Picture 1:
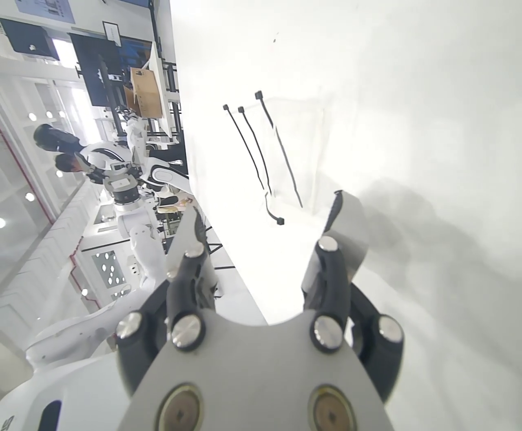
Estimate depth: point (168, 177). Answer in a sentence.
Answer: It's roughly 1775 mm from the lens.
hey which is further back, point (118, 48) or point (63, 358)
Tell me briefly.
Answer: Point (118, 48), by depth.
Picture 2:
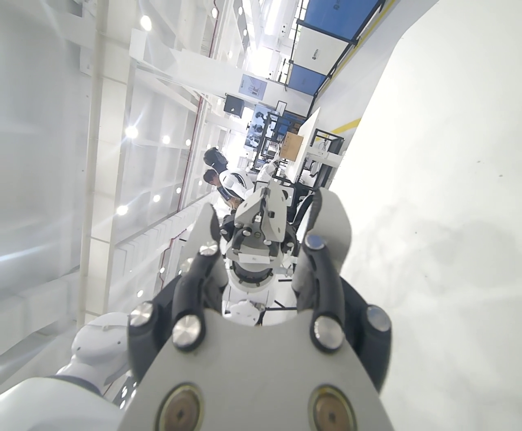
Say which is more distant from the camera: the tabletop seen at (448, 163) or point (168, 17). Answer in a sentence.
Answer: My answer is point (168, 17).
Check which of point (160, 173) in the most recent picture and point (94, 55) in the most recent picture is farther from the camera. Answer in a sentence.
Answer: Point (160, 173) in the most recent picture is the more distant one.
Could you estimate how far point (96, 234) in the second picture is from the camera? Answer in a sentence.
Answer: It's roughly 3022 mm from the lens.
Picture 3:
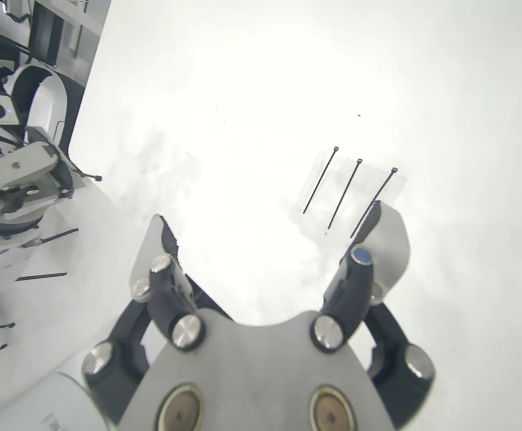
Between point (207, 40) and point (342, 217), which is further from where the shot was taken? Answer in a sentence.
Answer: My answer is point (207, 40).
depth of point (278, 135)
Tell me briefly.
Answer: 266 mm from the camera.
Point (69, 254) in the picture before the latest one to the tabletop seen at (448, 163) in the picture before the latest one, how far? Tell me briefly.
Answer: approx 4449 mm
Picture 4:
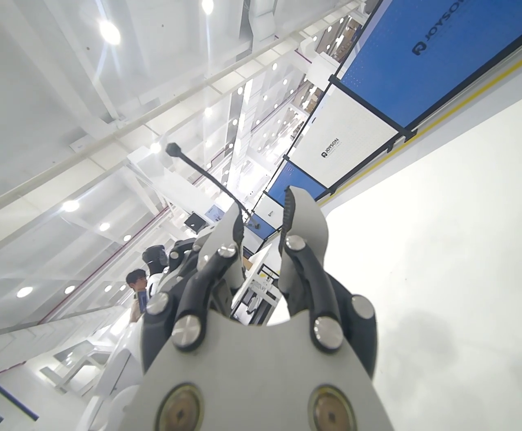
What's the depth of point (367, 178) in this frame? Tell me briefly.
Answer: Roughly 2211 mm from the viewpoint.
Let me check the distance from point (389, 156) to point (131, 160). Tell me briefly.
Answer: Looks like 5936 mm.
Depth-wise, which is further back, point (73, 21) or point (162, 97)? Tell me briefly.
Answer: Point (162, 97), I'd say.
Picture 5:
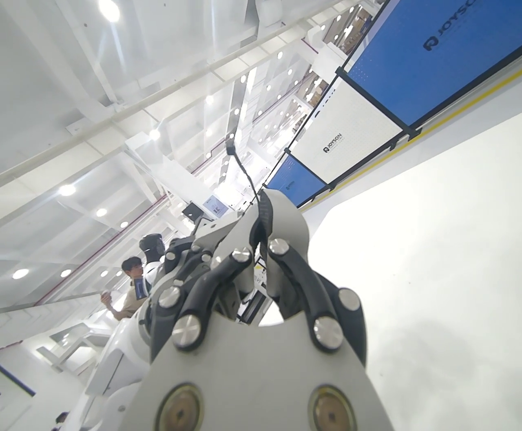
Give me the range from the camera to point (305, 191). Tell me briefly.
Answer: Somewhere near 3498 mm.
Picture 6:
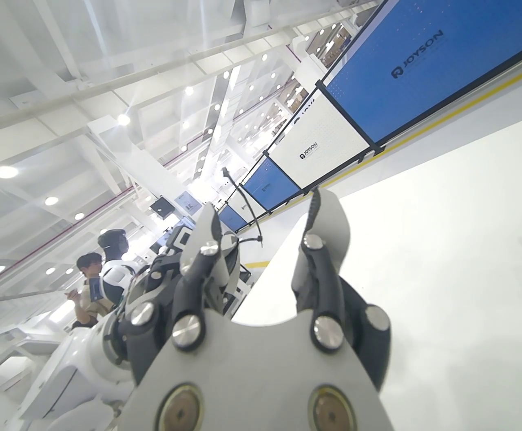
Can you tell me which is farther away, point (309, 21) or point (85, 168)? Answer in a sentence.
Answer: That would be point (309, 21).
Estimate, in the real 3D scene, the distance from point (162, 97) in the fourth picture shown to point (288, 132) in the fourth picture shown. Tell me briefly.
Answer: Somewhere around 4916 mm.
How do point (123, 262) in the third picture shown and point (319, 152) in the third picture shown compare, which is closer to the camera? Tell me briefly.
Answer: Should be point (319, 152) in the third picture shown.
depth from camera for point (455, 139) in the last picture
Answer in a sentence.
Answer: It's 1351 mm away.
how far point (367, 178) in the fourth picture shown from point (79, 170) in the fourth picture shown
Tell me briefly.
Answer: 6413 mm or so.
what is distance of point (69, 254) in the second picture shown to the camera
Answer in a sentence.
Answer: The camera is 2952 mm from point (69, 254) in the second picture shown.
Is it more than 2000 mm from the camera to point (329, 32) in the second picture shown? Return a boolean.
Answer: true
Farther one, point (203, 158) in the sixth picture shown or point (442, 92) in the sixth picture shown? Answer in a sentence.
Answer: The farther one is point (203, 158) in the sixth picture shown.
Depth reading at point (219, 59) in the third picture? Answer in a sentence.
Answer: It's 291 mm away.
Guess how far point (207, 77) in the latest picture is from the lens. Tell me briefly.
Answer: Roughly 6052 mm from the viewpoint.
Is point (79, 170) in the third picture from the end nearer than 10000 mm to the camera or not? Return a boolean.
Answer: true
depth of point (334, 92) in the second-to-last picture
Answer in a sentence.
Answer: Point (334, 92) in the second-to-last picture sits about 2165 mm away.
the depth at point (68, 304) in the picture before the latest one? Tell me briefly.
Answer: Estimated at 6102 mm.
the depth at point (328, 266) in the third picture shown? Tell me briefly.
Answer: Around 254 mm.
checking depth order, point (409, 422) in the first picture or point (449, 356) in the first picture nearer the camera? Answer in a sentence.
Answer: That would be point (449, 356) in the first picture.
